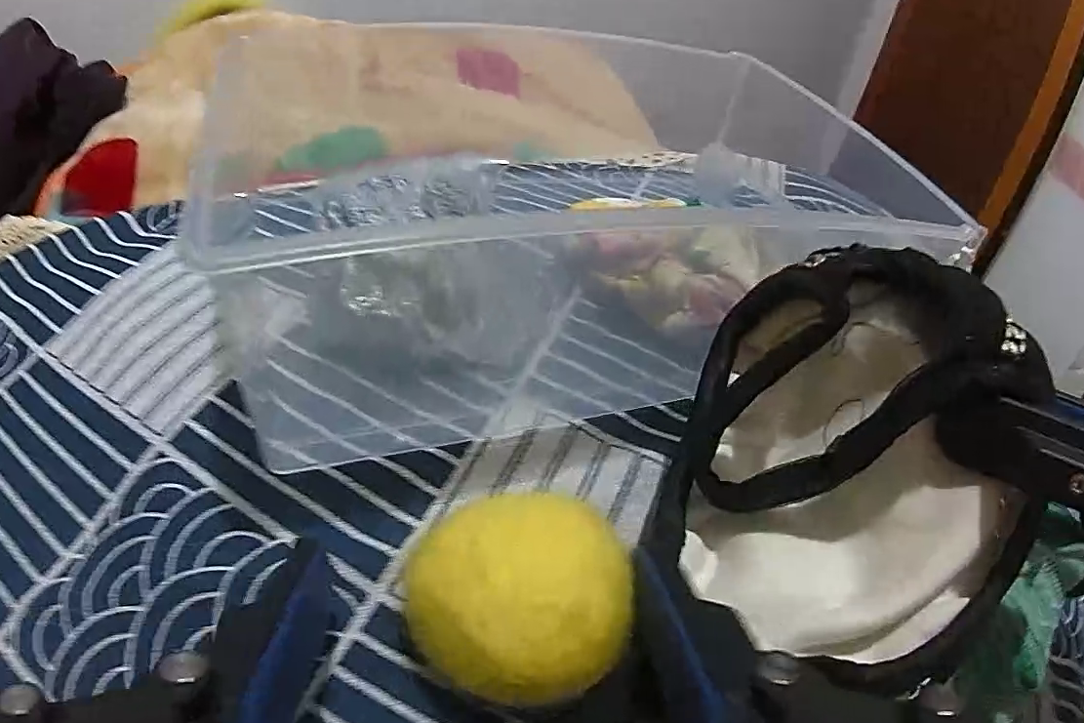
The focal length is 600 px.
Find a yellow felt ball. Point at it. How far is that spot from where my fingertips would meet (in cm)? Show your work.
Where the fingertips would meet: at (482, 555), depth ≈ 13.1 cm
Yellow felt ball: at (517, 584), depth ≈ 10.4 cm
Forward = object depth - fingertip depth = 10.4 - 13.1 = -2.7 cm
Right of the fingertips ≈ 0.6 cm
Down from the fingertips ≈ -0.2 cm
Distance = sqrt(forward^2 + right^2 + down^2) = sqrt((-2.7)^2 + 0.6^2 + (-0.2)^2) = 2.8 cm
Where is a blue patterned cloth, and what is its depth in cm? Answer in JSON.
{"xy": [67, 505], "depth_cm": 13.3}
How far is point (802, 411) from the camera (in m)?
0.13
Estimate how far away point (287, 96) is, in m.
0.21
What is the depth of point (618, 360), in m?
0.15
